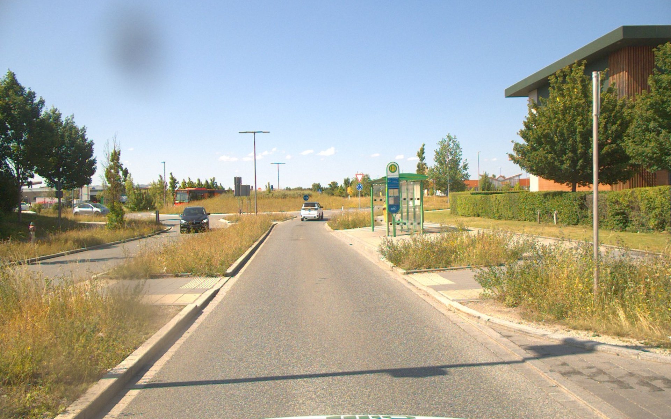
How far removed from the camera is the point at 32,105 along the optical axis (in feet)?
118

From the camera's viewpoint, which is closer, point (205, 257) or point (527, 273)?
point (527, 273)

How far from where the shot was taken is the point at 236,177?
47.5 meters

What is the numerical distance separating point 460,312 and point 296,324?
2369mm

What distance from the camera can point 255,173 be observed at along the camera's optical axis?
47080mm

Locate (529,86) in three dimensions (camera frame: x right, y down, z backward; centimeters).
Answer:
(1357, -822, -4067)

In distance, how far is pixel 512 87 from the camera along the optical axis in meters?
43.2

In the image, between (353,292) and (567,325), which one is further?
(353,292)

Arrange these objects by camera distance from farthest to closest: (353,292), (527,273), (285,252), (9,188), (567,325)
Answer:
(9,188) → (285,252) → (353,292) → (527,273) → (567,325)

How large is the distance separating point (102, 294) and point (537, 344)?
17.3ft

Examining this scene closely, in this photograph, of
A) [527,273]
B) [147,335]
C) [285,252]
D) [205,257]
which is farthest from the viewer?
[285,252]

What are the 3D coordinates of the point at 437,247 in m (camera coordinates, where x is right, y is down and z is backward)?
(2.28, 0.93, -13.31)

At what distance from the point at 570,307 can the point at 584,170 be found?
715 inches

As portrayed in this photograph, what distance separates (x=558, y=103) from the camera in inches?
1010

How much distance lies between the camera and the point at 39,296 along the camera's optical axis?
591 cm

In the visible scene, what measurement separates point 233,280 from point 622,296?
739 cm

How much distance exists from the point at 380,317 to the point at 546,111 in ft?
64.7

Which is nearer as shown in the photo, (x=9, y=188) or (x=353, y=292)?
(x=353, y=292)

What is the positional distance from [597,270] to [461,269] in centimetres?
511

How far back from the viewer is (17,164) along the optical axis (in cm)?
3482

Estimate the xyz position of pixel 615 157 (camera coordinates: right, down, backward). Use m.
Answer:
(11.44, -1.92, -23.55)

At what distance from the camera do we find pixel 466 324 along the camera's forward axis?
7364 millimetres

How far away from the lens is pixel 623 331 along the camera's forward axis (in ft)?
21.1
